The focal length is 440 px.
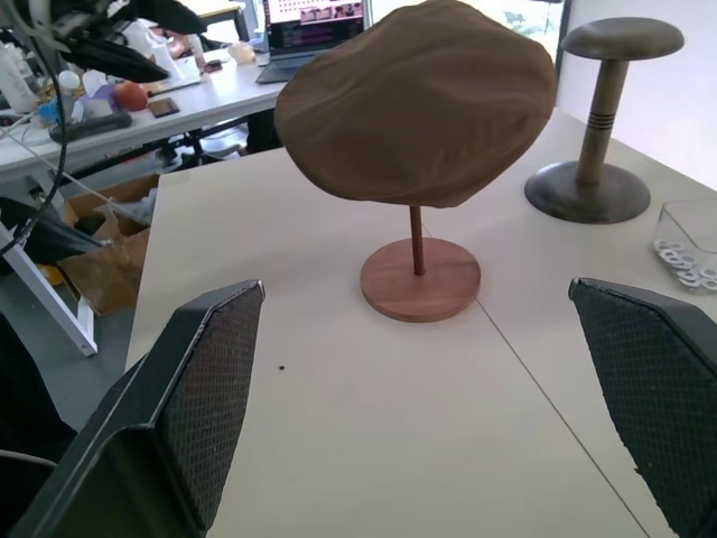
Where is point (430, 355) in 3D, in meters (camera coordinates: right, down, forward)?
(0.073, 0.085, 0.431)

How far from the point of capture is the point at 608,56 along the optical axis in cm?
49.5

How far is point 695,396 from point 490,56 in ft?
1.205

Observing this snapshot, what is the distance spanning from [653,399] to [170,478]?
77 millimetres

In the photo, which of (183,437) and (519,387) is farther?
(519,387)

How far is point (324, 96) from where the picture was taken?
1.248 ft

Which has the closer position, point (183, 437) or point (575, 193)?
point (183, 437)

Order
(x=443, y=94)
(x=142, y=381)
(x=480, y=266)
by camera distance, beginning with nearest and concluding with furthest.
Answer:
1. (x=142, y=381)
2. (x=443, y=94)
3. (x=480, y=266)

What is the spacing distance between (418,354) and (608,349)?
0.352m

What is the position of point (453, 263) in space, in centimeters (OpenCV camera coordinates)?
(11.3, -0.5, 52.0)

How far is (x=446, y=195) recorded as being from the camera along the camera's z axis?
36.9cm

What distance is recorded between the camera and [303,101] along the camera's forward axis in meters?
0.387

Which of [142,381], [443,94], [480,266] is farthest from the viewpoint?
[480,266]

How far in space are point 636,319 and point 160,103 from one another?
1417mm

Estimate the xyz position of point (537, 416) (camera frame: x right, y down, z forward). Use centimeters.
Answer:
(15.0, 12.3, 36.8)

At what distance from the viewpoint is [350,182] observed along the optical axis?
363 mm

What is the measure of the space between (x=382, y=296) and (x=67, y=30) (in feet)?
1.190

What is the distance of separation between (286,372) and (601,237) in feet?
1.318

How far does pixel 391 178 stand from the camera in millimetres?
355

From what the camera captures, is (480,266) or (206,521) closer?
(206,521)

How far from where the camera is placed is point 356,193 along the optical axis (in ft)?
1.200

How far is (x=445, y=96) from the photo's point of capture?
35.3cm

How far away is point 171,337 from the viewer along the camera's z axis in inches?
2.74
